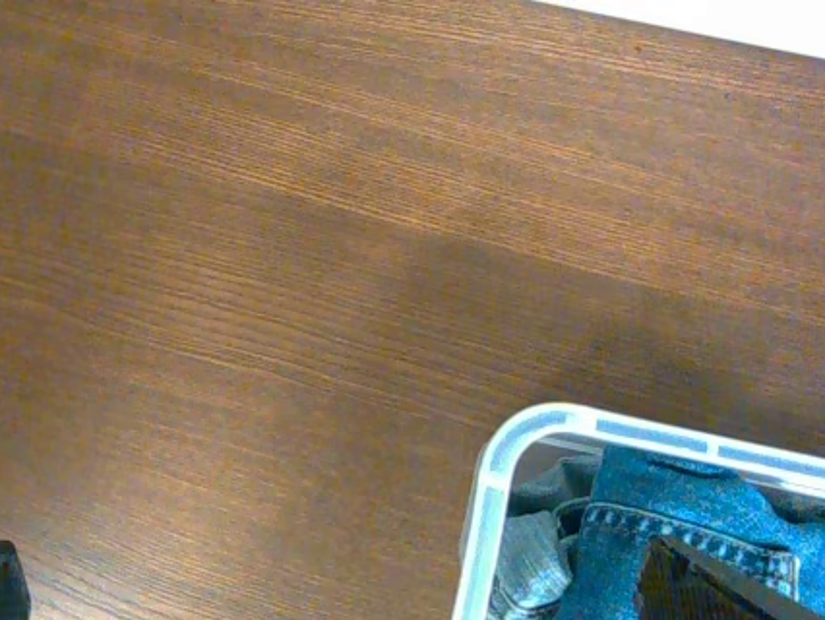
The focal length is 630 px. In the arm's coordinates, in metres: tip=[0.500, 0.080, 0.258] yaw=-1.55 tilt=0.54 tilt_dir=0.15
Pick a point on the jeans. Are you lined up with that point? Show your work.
Jeans: pixel (820, 551)
Spot straight below the gripper: (370, 447)
Offset right in the image ≈ 0.166 m
Offset up in the image ≈ -0.026 m
Image right, in the arm's axes = (cos(yaw), sin(yaw)) = (cos(-1.55), sin(-1.55)) = (0.021, -1.000)
Image up, in the arm's axes = (-sin(yaw), cos(yaw)) = (1.000, 0.021)
Move = offset right * image right + offset up * image up = 0.166 * (0.021, -1.000) + (-0.026) * (1.000, 0.021) = (-0.023, -0.167) m
New position = tip + move = (0.500, 0.080) + (-0.023, -0.167) = (0.477, -0.087) m
Distance to move = sqrt((-0.023)^2 + (-0.167)^2) = 0.169 m
Lined up (within 0.02 m)? 0.169 >= 0.02, so no
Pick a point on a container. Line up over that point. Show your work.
Container: pixel (564, 427)
Spot straight below the gripper: (370, 447)
Offset right in the image ≈ 0.071 m
Offset up in the image ≈ 0.019 m
Image right, in the arm's axes = (cos(yaw), sin(yaw)) = (cos(-1.55), sin(-1.55)) = (0.021, -1.000)
Image up, in the arm's axes = (-sin(yaw), cos(yaw)) = (1.000, 0.021)
Move = offset right * image right + offset up * image up = 0.071 * (0.021, -1.000) + 0.019 * (1.000, 0.021) = (0.020, -0.071) m
New position = tip + move = (0.500, 0.080) + (0.020, -0.071) = (0.520, 0.009) m
Distance to move = sqrt(0.020^2 + (-0.071)^2) = 0.074 m
Lined up to begin with (within 0.02 m)? 0.074 >= 0.02, so no
